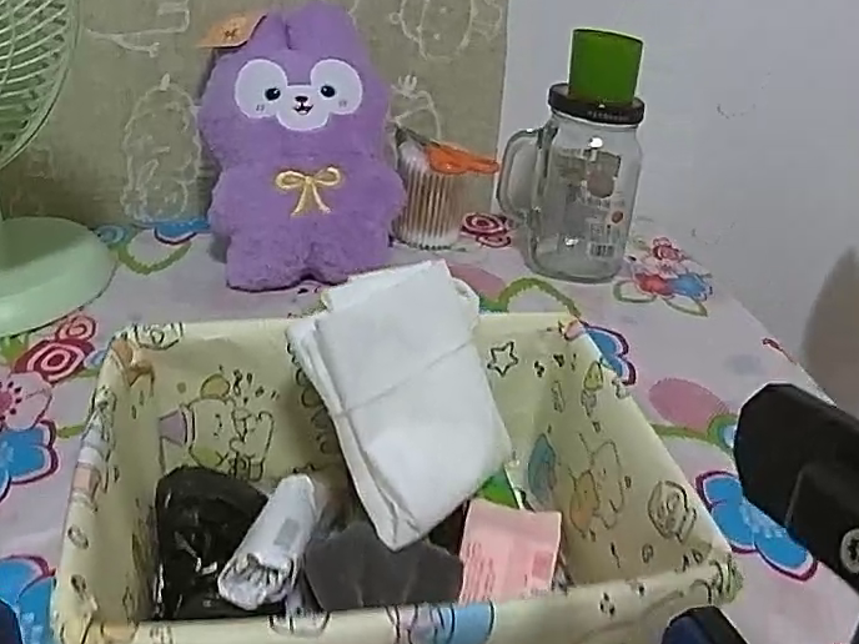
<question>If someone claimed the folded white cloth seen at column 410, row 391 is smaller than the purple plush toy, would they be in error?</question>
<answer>no</answer>
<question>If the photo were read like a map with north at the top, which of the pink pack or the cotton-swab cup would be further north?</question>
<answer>the cotton-swab cup</answer>
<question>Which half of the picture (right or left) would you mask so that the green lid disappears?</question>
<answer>right</answer>
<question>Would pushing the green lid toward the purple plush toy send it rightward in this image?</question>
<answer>no</answer>
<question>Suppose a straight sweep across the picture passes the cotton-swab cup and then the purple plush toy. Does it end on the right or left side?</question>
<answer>left</answer>
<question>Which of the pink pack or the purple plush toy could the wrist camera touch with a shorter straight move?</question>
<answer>the pink pack</answer>
